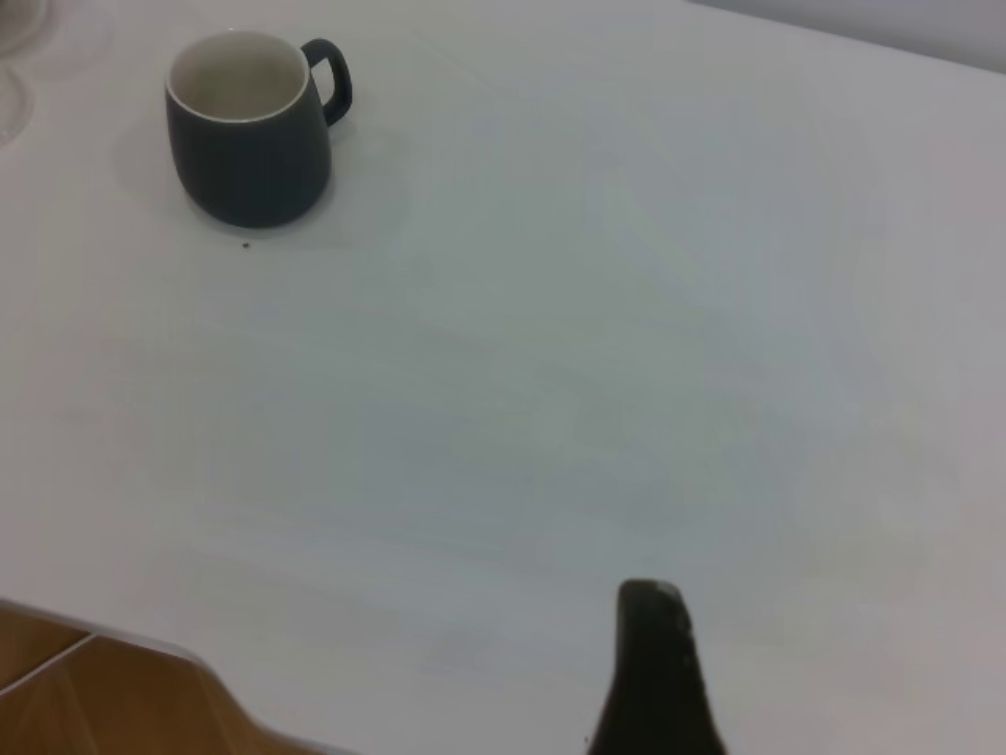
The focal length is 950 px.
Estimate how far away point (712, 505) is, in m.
0.515
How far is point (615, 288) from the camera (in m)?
0.588
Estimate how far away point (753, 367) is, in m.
0.563
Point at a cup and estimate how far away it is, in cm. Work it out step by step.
Pixel: (249, 121)
Edges: (243, 225), (265, 34)
Size in pixels = sqrt((265 - 243)^2 + (225 - 34)^2) = 192 px
Actual size ≈ 11.2 cm
Distance from the camera = focal length * actual size / size in pixels = 950 * 11.2 / 192 = 55.4 cm
